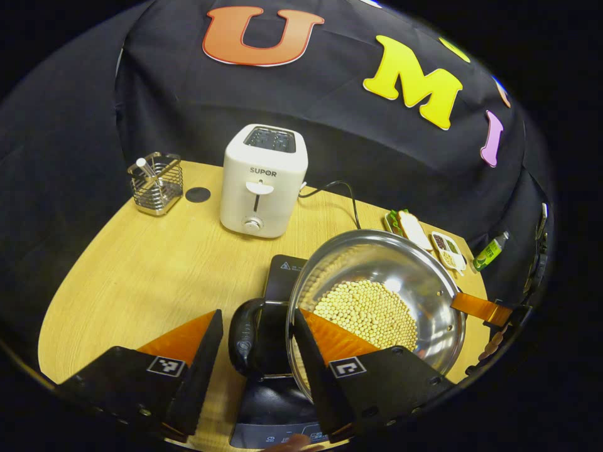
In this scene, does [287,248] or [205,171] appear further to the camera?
[205,171]

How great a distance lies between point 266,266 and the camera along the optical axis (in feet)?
0.997

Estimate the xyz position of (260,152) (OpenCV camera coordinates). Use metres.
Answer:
(-0.053, -0.115, 0.256)

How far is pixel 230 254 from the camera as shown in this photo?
0.970 feet

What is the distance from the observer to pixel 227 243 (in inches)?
12.19

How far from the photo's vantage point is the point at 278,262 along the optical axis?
10.58 inches

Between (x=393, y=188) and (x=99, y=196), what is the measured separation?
95.9 cm

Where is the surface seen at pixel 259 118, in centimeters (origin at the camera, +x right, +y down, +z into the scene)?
(-9.8, -32.8, 45.8)

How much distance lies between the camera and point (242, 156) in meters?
0.242

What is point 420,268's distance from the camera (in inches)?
9.92

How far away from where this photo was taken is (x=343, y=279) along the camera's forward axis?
9.43 inches

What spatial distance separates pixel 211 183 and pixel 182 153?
0.224 metres

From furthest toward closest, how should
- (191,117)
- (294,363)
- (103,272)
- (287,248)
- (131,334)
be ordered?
(191,117)
(287,248)
(103,272)
(131,334)
(294,363)

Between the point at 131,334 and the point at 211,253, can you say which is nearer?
the point at 131,334

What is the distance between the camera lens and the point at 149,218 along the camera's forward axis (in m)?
0.282

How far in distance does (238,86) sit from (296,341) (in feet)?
1.914

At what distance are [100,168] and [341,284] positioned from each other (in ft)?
2.233

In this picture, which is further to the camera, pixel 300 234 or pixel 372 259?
pixel 300 234

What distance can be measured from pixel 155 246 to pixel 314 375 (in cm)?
29.6

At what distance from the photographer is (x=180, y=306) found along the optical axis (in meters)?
0.205

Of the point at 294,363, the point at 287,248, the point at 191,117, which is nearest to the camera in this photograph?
the point at 294,363

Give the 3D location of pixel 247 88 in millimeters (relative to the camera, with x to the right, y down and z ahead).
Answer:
(-116, -404, 390)

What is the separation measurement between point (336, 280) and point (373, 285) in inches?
2.55
